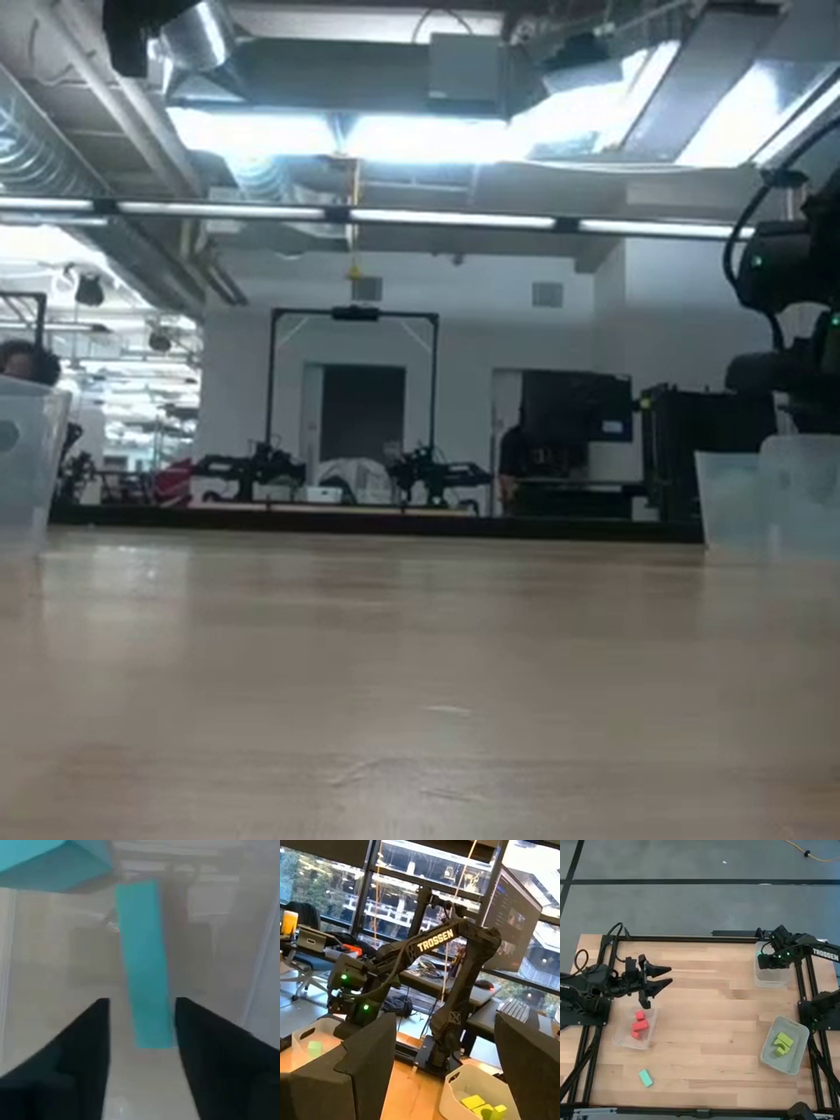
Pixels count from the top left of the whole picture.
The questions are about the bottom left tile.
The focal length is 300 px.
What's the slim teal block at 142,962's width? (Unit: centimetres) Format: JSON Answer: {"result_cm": 1.6}
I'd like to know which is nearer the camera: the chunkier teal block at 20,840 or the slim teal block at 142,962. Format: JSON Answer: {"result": "chunkier teal block"}
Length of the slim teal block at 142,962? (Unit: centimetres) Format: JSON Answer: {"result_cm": 6.2}
